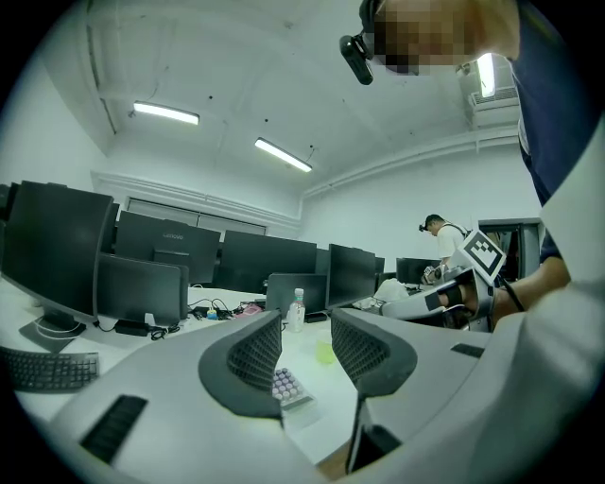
Prompt: Along the viewing direction, how far away is pixel [361, 155]? Answer in a sentence.
Response: From the viewpoint of this photo, pixel [361, 155] is 2.80 m away.

Prompt: What is the depth value of pixel [395, 162]? Answer in a sentence.
Response: In this image, the depth of pixel [395, 162] is roughly 2.12 m.

Prompt: Depth-wise, pixel [213, 128] or pixel [240, 156]: which comes first? Answer in a sentence.
Response: Comparing pixel [213, 128] and pixel [240, 156], the smaller distance from the camera belongs to pixel [213, 128].

Prompt: Need depth of pixel [174, 219] from the camera. Answer in a sentence.
Response: The camera sees pixel [174, 219] at a depth of 2.68 m.

Prompt: Tell me how far into the scene pixel [229, 243] sits, measured from the camera. Answer in a sentence.
Response: Looking through the camera, pixel [229, 243] is about 0.82 m away.

Prompt: If I'm looking through this camera, how far away is pixel [184, 269]? Answer in a sentence.
Response: Pixel [184, 269] appears at a camera distance of 0.48 m.

Prompt: I'm wondering how far pixel [213, 128] is from pixel [229, 243]. Answer in a sentence.
Response: Between pixel [229, 243] and pixel [213, 128], the distance is 2.98 m.

